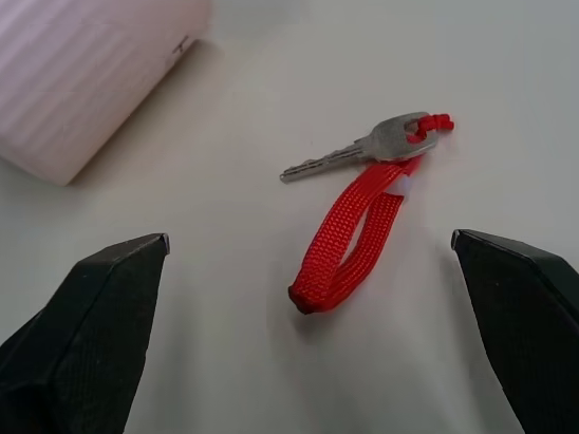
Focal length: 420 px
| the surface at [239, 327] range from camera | 5 in |
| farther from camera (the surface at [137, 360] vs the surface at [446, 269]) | The surface at [446, 269] |
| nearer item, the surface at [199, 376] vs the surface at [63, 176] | The surface at [199, 376] |
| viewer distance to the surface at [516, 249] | 3 in |
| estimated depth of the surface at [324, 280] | 4 in |
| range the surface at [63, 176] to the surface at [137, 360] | 4 in |
